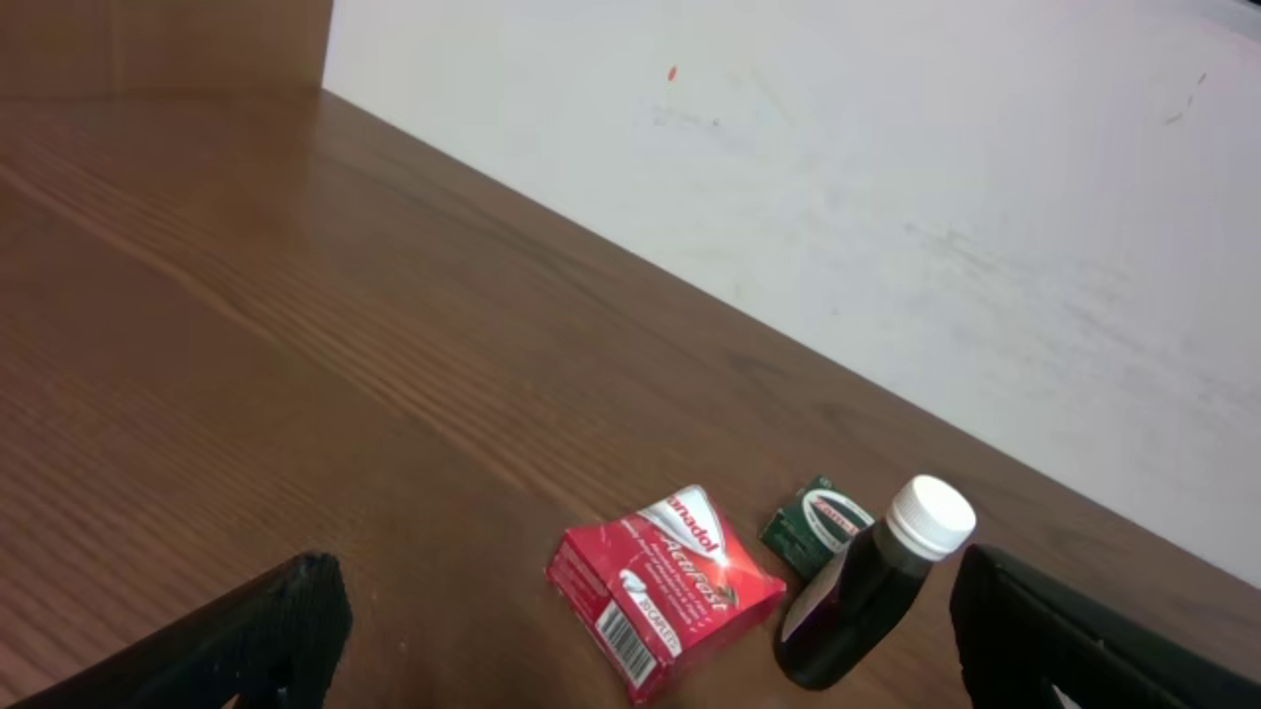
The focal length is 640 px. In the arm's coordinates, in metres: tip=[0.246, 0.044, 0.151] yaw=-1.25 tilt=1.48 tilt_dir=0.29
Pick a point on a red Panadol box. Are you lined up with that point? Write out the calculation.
Red Panadol box: at (666, 589)
Where the gripper would land if it went straight down: below the picture
Gap right in the picture ~ 0.069 m
Gap up in the picture ~ 0.112 m
Picture right, in the arm's axes = (cos(yaw), sin(yaw)) = (cos(-1.25), sin(-1.25)) = (0.315, -0.949)
Picture up, in the arm's axes = (-sin(yaw), cos(yaw)) = (0.949, 0.315)
Move = gap right * picture right + gap up * picture up = 0.069 * (0.315, -0.949) + 0.112 * (0.949, 0.315) = (0.128, -0.030) m
Target = tip + move = (0.246, 0.044) + (0.128, -0.030) = (0.374, 0.014) m
Length of the move = sqrt(0.128**2 + (-0.030)**2) = 0.131 m
Lined up (within 0.02 m)? 0.131 >= 0.02, so no
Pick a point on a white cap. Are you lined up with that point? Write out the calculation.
White cap: at (930, 515)
Where the gripper would land if it went straight down: below the picture
Gap right in the picture ~ 0.153 m
Gap up in the picture ~ 0.122 m
Picture right, in the arm's axes = (cos(yaw), sin(yaw)) = (cos(-1.25), sin(-1.25)) = (0.315, -0.949)
Picture up, in the arm's axes = (-sin(yaw), cos(yaw)) = (0.949, 0.315)
Move = gap right * picture right + gap up * picture up = 0.153 * (0.315, -0.949) + 0.122 * (0.949, 0.315) = (0.164, -0.107) m
Target = tip + move = (0.246, 0.044) + (0.164, -0.107) = (0.410, -0.063) m
Length of the move = sqrt(0.164**2 + (-0.107)**2) = 0.196 m
Lined up (within 0.02 m)? 0.196 >= 0.02, so no
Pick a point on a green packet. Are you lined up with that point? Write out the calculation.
Green packet: at (812, 528)
Where the gripper would land if it went straight down: below the picture
Gap right in the picture ~ 0.166 m
Gap up in the picture ~ 0.189 m
Picture right, in the arm's axes = (cos(yaw), sin(yaw)) = (cos(-1.25), sin(-1.25)) = (0.315, -0.949)
Picture up, in the arm's axes = (-sin(yaw), cos(yaw)) = (0.949, 0.315)
Move = gap right * picture right + gap up * picture up = 0.166 * (0.315, -0.949) + 0.189 * (0.949, 0.315) = (0.232, -0.098) m
Target = tip + move = (0.246, 0.044) + (0.232, -0.098) = (0.478, -0.054) m
Length of the move = sqrt(0.232**2 + (-0.098)**2) = 0.252 m
Lined up (within 0.02 m)? 0.252 >= 0.02, so no
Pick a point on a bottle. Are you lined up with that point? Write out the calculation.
Bottle: at (856, 599)
Where the gripper would land if it went straight down: below the picture
Gap right in the picture ~ 0.149 m
Gap up in the picture ~ 0.115 m
Picture right, in the arm's axes = (cos(yaw), sin(yaw)) = (cos(-1.25), sin(-1.25)) = (0.315, -0.949)
Picture up, in the arm's axes = (-sin(yaw), cos(yaw)) = (0.949, 0.315)
Move = gap right * picture right + gap up * picture up = 0.149 * (0.315, -0.949) + 0.115 * (0.949, 0.315) = (0.156, -0.105) m
Target = tip + move = (0.246, 0.044) + (0.156, -0.105) = (0.402, -0.061) m
Length of the move = sqrt(0.156**2 + (-0.105)**2) = 0.188 m
Lined up (within 0.02 m)? 0.188 >= 0.02, so no
